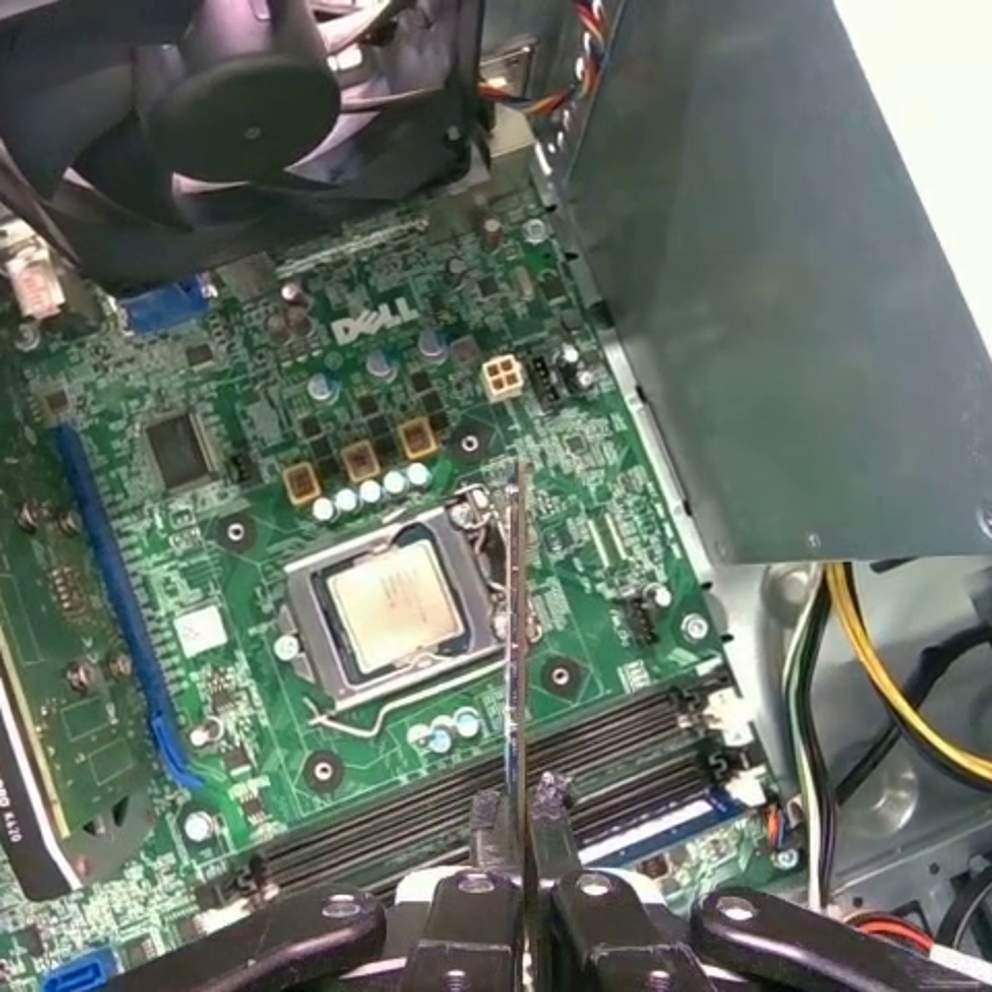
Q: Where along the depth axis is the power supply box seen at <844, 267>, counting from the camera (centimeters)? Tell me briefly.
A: Close to 13.7 cm.
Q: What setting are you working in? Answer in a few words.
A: Inside an open desktop computer case
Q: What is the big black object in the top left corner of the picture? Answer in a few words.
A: A black cooling fan
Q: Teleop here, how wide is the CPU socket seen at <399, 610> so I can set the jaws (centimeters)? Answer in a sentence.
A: I'd estimate 5.6 cm.
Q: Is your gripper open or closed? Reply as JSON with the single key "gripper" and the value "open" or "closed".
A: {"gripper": "closed"}
